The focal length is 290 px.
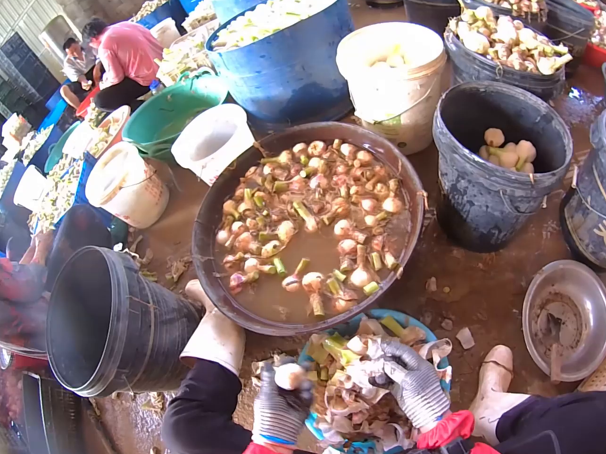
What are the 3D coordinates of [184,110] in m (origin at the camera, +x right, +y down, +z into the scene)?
(-0.639, -0.622, 1.389)

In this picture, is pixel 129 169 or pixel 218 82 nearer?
pixel 129 169

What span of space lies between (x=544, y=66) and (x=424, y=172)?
745 millimetres

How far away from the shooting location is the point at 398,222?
0.679 meters

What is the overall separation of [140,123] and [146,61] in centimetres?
57.7

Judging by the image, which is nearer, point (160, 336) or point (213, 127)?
point (160, 336)

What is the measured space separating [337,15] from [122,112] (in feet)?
5.009

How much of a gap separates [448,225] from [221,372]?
26.75 inches

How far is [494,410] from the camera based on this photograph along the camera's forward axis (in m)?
0.402

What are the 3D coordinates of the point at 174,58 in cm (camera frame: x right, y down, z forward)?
(-72.1, -93.3, 131.0)

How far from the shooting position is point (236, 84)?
91.9cm

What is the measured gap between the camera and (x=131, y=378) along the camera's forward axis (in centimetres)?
50.1

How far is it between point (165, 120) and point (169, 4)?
2256mm

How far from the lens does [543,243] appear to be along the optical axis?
65.8cm

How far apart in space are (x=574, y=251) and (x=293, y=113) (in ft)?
3.610

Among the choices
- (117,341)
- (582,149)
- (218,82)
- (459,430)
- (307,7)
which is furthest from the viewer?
(218,82)

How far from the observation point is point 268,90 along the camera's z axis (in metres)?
0.916

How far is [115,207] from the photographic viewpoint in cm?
99.5

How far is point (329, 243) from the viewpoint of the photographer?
71.1 centimetres

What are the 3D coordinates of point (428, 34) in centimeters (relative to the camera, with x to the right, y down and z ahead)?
(41.0, -65.8, 76.3)

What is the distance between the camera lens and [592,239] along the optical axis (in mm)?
489

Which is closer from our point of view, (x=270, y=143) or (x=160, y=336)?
(x=160, y=336)

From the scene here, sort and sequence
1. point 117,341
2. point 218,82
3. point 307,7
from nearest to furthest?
point 117,341 < point 307,7 < point 218,82
